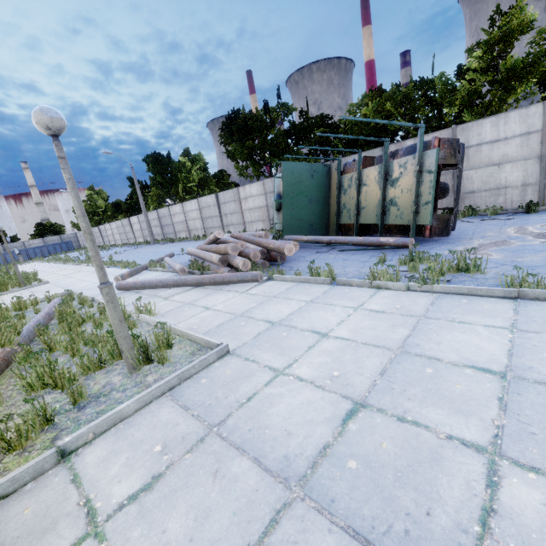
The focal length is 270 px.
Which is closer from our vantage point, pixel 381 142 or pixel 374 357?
pixel 374 357

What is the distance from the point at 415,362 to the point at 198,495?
8.03 feet

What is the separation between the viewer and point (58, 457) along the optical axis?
2.52 m

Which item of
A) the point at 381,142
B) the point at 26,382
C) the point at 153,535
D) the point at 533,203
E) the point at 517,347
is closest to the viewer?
the point at 153,535

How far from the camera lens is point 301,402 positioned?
8.98 feet

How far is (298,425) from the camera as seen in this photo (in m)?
2.46

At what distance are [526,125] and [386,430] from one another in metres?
13.4

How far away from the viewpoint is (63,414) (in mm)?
3250

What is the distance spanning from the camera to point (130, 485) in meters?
2.18

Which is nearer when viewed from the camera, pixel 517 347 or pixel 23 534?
pixel 23 534

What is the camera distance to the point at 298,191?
1222 centimetres

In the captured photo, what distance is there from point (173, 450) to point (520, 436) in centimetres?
277

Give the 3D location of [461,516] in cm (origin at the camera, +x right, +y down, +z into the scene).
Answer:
(111, 143, 160)

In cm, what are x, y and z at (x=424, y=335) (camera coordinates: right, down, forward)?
(194, 80, 350)

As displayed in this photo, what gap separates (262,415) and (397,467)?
1224 millimetres

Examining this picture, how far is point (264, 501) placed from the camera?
188 centimetres

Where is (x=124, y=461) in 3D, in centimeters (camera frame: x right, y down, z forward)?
(-131, 167, 241)

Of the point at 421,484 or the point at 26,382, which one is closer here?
the point at 421,484

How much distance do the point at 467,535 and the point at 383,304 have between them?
335 centimetres

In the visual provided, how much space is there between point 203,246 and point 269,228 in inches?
387

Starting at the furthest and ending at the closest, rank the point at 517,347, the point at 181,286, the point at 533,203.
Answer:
1. the point at 533,203
2. the point at 181,286
3. the point at 517,347

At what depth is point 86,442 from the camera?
8.87 feet

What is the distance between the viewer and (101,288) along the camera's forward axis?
3.59 meters
